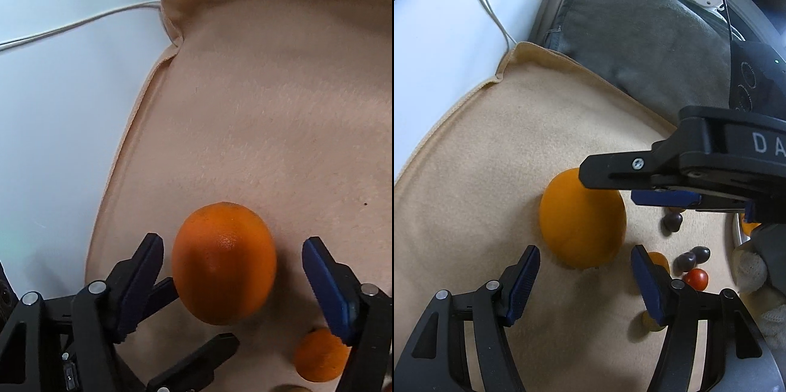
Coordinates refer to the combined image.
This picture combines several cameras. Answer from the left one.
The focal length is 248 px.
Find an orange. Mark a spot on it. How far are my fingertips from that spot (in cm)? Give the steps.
Where the fingertips would meet: pixel (231, 244), depth ≈ 12.9 cm
Orange: pixel (224, 269), depth ≈ 11.8 cm
Forward = object depth − fingertip depth = 11.8 − 12.9 = -1.1 cm
Right of the fingertips ≈ -0.4 cm
Down from the fingertips ≈ 1.0 cm
Straight-line distance = √(forward² + right² + down²) = √((-1.1)² + (-0.4)² + 1.0²) = 1.5 cm
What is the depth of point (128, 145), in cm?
24.0
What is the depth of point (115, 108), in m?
0.216
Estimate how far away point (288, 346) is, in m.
0.140
